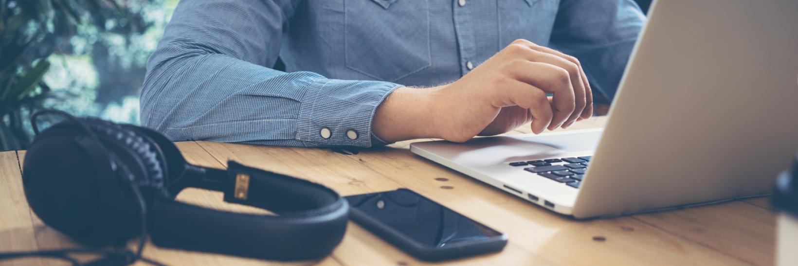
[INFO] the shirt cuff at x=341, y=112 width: 0.077 metres
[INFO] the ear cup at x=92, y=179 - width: 0.079 metres
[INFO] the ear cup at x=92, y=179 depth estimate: 0.497 metres
